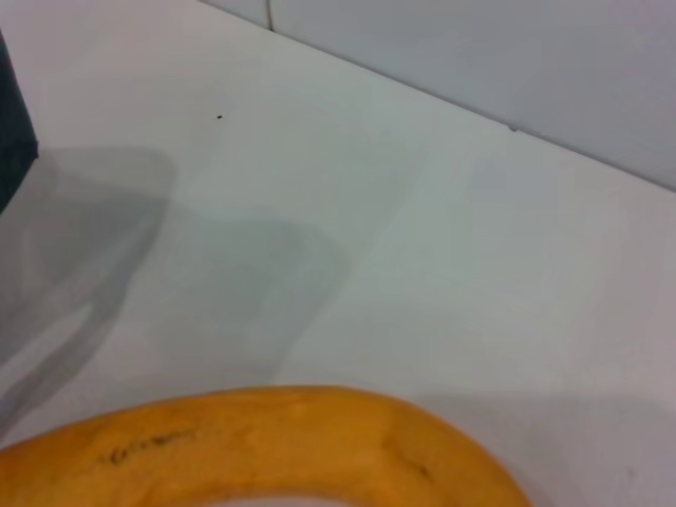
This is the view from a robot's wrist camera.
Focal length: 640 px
the banana at <265, 449> further than 4 inches from cam
Format: JSON
Answer:
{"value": true}
Check if the spot at <457, 139> is closer to camera than the spot at <509, 294>. Format: JSON
Answer:
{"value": false}
Given 5.2 inches, is the spot at <73, 290> nearer the camera than that? Format: JSON
Answer:
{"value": false}
What's the depth to the spot at <420, 114>? (Unit: inches) Format: JSON
Answer:
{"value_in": 12.5}
How much distance separates the camera from the spot at <444, 461>? (Unit: inches) Format: JSON
Answer:
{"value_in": 7.8}
Estimate the distance that separates the spot at <509, 294> and the banana at <265, 449>. (Unit: inches) Format: JSON
Answer:
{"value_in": 4.6}
So how far away from us is the spot at <36, 21> in this picture? (Unit: inches) Format: JSON
Answer:
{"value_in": 14.3}
